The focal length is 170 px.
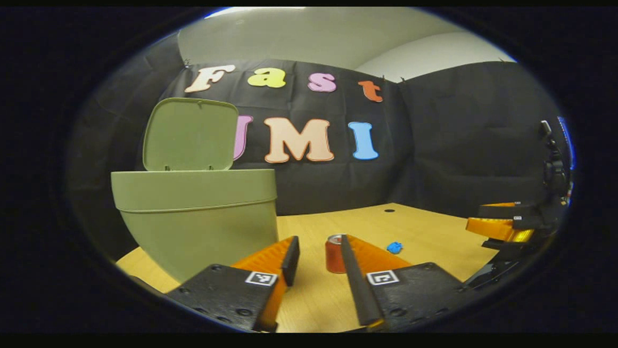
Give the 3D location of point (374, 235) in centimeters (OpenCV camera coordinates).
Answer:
(22.6, 24.8, 51.9)

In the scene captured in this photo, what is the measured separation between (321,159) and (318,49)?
6.842 ft

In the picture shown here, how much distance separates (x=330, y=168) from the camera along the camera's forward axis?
0.879 metres

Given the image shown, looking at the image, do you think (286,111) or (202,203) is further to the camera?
(286,111)

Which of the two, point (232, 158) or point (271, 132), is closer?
point (232, 158)

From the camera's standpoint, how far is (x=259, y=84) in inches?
33.10

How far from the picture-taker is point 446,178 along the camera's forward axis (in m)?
0.685

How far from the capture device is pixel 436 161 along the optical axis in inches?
30.10

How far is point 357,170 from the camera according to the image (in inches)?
35.58

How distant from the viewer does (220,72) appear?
0.776 m

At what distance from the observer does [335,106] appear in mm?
929

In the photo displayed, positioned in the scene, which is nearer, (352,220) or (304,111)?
(352,220)

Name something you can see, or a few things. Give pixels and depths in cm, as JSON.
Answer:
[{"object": "can", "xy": [334, 253], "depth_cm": 30.5}]

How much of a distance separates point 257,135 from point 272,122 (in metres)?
0.112

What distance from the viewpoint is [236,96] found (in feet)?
2.597

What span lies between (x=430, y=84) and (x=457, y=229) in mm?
1091

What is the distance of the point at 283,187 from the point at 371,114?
0.743 metres

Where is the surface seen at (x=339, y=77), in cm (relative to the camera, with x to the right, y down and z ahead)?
(20.2, -76.4, 96.8)
